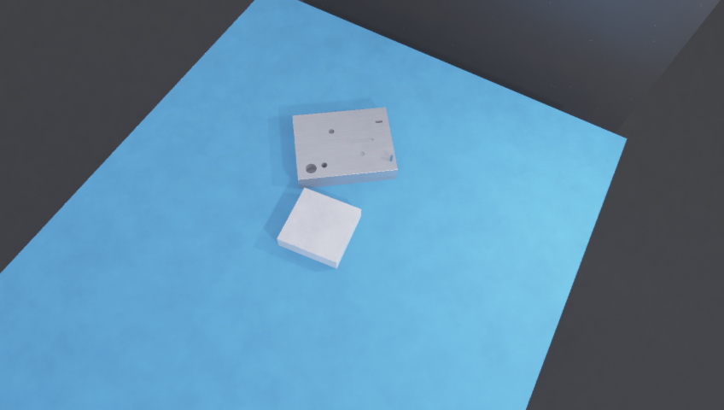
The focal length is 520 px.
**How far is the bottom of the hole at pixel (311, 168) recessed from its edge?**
about 2.1cm

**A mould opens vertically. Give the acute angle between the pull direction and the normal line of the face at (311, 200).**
about 0°

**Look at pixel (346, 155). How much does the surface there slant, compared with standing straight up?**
about 90°

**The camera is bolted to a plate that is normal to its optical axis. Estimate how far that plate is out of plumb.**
about 63°

